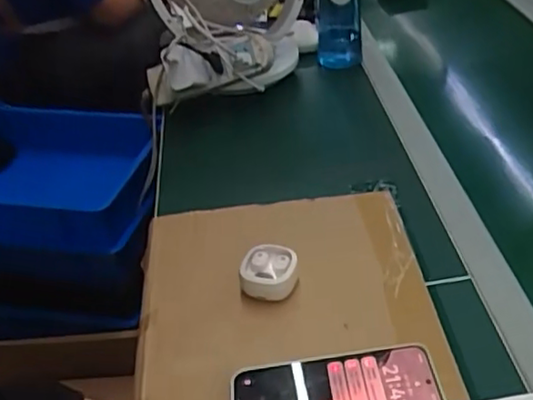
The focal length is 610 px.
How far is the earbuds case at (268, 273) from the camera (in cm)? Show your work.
Opposite edges: (238, 273), (298, 273)
Real span ≈ 5.4 cm
Apparent span = 298 − 238 = 60 px
Depth = focal length × real span ÷ apparent span = 610 × 5.4 ÷ 60 = 54.9 cm
